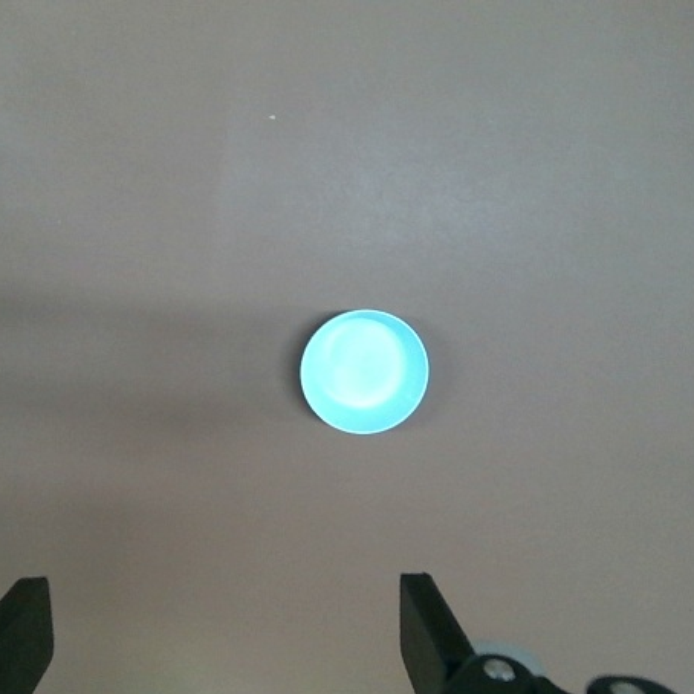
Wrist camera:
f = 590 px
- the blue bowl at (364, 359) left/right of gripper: right
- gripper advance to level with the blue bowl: 42.3 centimeters
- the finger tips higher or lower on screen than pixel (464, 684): higher
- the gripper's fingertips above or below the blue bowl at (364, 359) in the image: below
